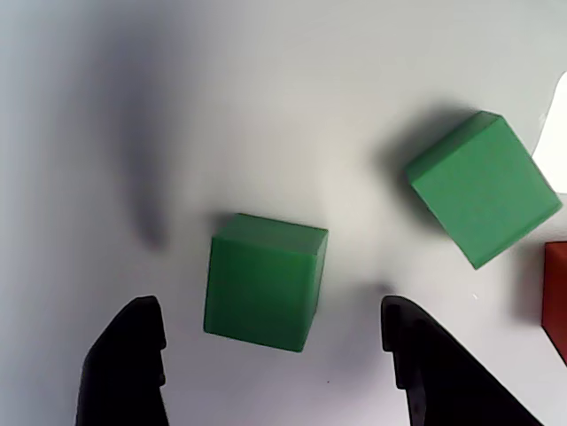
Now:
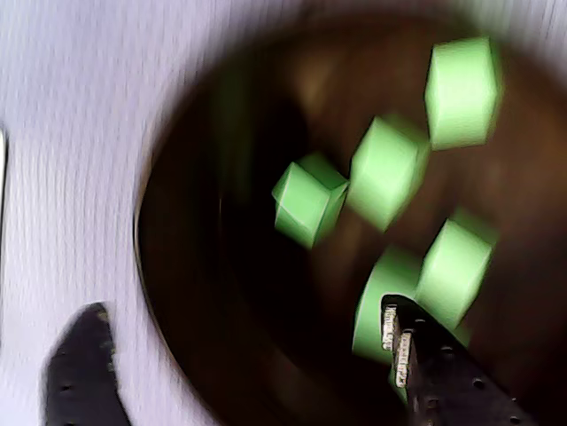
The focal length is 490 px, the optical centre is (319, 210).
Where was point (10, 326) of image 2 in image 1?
out of view
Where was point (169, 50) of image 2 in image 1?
out of view
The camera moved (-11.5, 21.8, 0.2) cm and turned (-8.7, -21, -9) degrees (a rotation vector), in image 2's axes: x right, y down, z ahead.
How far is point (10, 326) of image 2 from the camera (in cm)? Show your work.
Same point in image 1: out of view, so can't triangulate
Depth by eye ≈ 35.2 cm
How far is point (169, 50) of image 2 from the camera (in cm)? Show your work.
Same point in image 1: out of view, so can't triangulate
Depth by eye ≈ 24.4 cm
